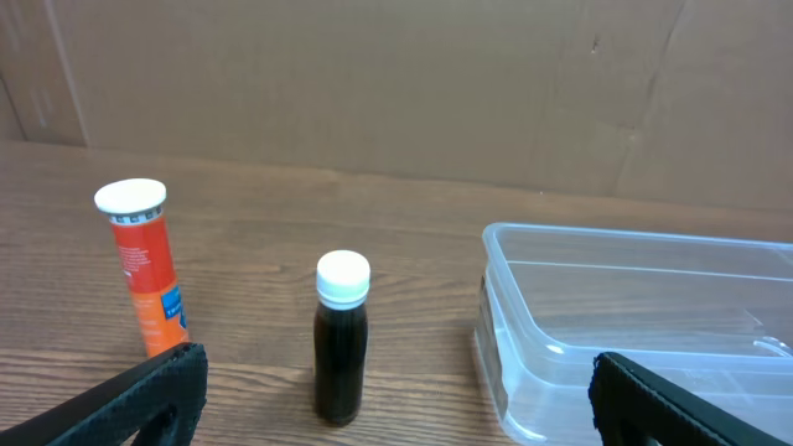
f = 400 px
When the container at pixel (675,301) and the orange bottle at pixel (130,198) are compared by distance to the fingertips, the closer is the orange bottle.
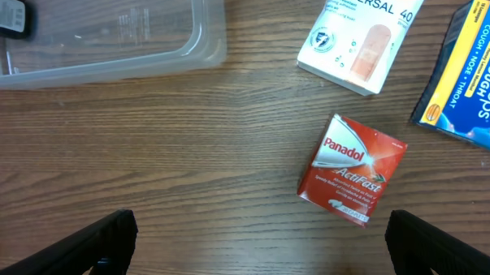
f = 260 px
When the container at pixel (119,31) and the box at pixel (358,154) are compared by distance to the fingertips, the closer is the box.
